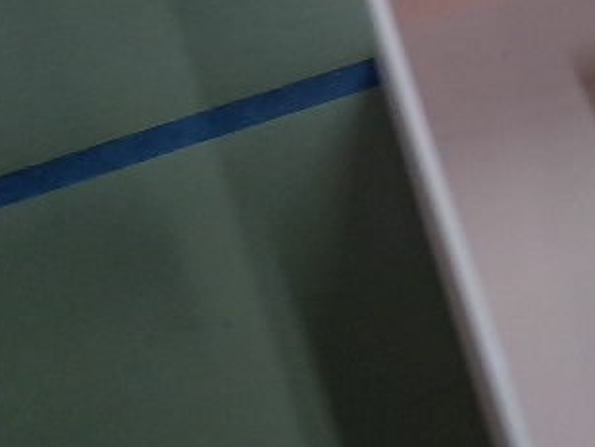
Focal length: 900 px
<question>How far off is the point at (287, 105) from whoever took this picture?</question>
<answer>It's roughly 31.4 centimetres from the lens.</answer>
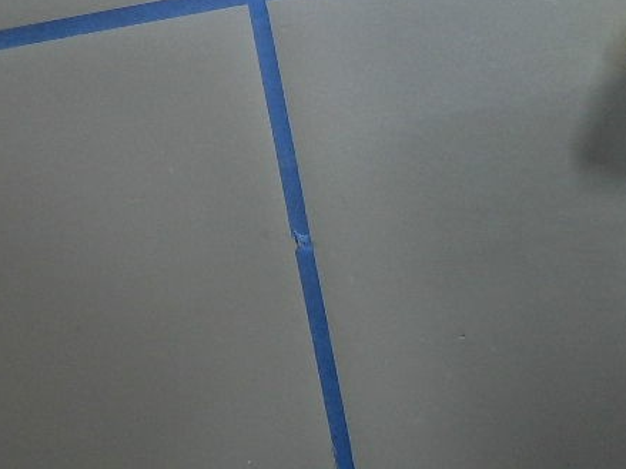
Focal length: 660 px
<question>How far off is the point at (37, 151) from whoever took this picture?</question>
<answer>It's roughly 35.4 centimetres from the lens.</answer>
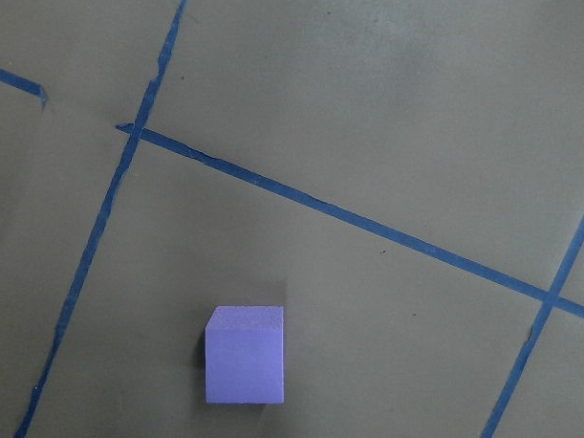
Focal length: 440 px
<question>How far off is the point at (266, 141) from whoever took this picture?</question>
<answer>It's roughly 38.6 centimetres from the lens.</answer>
